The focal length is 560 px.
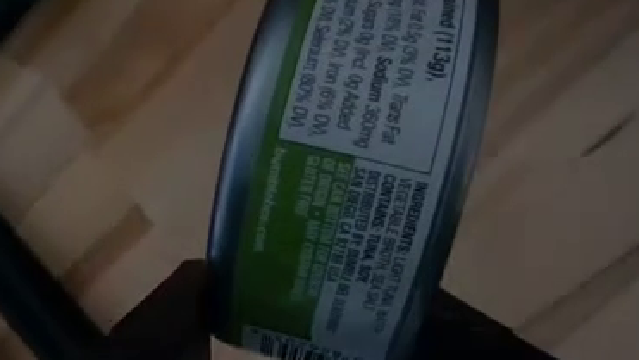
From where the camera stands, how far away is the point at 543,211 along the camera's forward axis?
0.713 feet

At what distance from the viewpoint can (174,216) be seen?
234 millimetres

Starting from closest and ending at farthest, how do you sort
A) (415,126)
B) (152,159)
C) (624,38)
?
(415,126) < (624,38) < (152,159)

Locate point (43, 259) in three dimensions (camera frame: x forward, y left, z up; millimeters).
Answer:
(243, 127, -37)

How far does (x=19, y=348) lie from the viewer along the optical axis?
0.791 feet

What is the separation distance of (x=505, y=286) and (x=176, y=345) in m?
0.177

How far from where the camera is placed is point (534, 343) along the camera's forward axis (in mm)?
220

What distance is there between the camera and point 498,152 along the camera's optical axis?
0.218 meters

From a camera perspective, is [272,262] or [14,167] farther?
[14,167]

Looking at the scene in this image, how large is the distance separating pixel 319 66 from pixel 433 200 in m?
0.025

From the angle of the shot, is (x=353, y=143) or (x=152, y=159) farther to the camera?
(x=152, y=159)

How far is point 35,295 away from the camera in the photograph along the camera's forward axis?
0.232 metres

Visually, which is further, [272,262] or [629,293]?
[629,293]

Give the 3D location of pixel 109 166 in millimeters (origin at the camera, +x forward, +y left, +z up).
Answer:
(237, 93, 6)

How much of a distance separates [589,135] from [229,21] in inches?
5.62

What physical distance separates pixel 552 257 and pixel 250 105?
170 millimetres

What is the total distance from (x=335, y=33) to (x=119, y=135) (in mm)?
175

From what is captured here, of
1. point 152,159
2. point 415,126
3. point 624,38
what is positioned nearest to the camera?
point 415,126

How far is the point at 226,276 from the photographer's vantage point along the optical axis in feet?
0.284

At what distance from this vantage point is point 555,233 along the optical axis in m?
0.217

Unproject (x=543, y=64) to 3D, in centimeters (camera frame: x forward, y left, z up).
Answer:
(21.4, -8.0, 4.2)

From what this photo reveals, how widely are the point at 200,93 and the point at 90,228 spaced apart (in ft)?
0.258

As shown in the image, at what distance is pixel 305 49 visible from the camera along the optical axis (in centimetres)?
8.4
